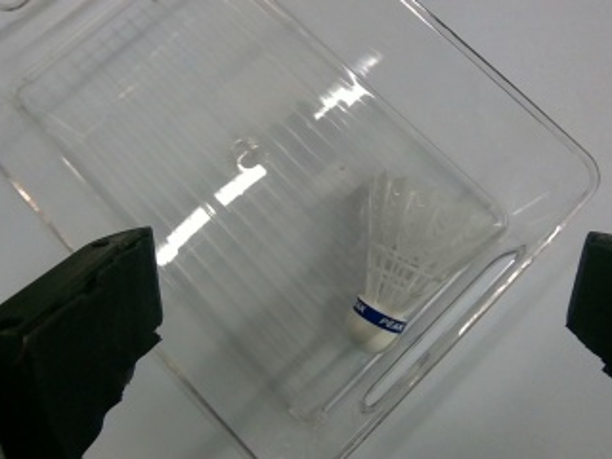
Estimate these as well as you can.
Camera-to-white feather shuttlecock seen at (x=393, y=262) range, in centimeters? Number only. 21.7
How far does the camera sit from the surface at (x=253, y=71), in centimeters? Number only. 24.0
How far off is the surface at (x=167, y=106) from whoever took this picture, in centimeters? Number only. 23.9
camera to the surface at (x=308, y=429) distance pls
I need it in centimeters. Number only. 20.7
